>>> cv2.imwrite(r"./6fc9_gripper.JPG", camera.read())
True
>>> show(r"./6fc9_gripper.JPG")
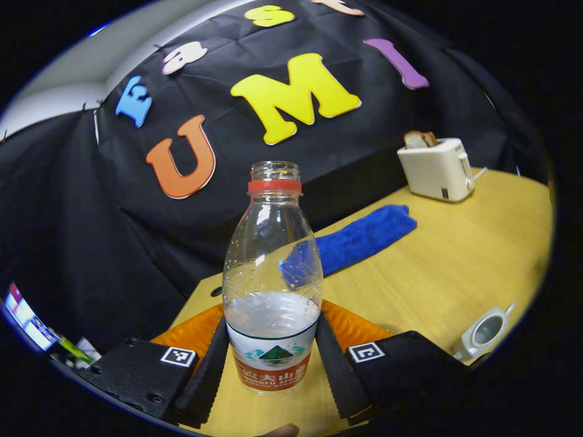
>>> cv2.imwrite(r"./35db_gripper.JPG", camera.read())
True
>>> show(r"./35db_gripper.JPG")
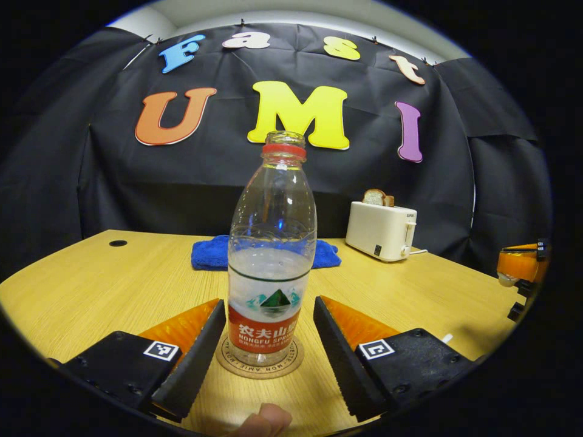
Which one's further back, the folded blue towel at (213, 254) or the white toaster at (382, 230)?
the white toaster
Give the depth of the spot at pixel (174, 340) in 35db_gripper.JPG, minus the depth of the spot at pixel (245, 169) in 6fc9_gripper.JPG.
-0.494 m
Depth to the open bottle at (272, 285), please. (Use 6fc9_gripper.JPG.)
0.089 m
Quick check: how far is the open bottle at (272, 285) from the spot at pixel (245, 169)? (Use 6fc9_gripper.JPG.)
0.538 m
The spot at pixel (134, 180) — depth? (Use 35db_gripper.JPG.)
0.460 m
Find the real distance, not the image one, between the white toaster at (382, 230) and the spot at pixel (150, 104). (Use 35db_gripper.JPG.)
0.917 m
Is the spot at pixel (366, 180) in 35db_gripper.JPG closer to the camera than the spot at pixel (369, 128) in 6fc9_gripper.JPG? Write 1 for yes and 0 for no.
0
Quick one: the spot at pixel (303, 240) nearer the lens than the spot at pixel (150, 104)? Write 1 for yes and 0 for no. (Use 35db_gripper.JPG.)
1
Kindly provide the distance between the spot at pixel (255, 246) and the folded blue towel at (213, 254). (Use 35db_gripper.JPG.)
0.300 m
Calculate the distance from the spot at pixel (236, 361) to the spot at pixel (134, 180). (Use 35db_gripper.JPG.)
0.641 m
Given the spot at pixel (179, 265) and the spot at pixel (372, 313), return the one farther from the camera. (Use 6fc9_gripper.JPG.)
the spot at pixel (179, 265)
